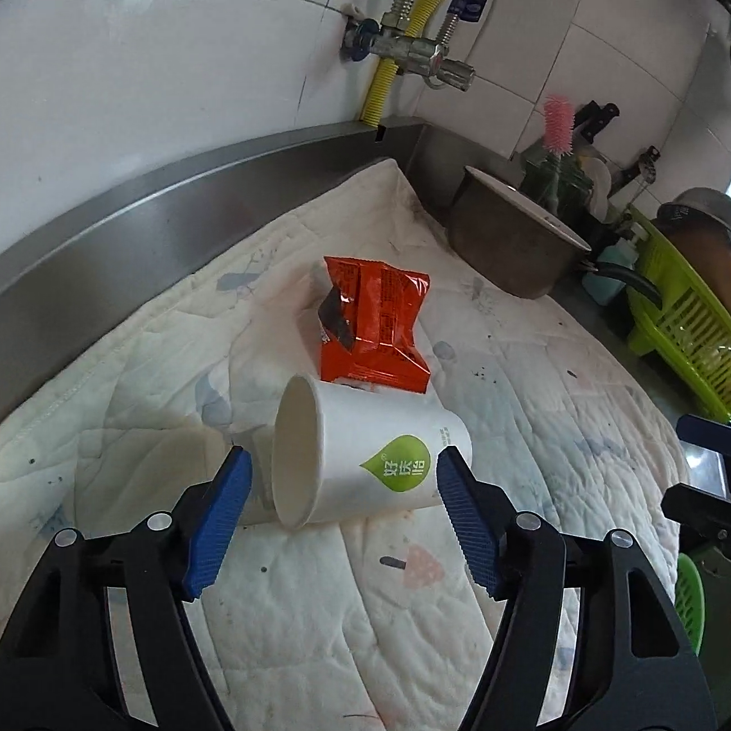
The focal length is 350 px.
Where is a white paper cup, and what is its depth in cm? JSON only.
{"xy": [353, 452], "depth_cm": 12.4}
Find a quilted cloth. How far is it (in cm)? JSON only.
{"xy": [315, 633], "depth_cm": 12.8}
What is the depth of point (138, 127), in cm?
11.0
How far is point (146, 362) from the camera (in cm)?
16.2
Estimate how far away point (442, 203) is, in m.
0.480
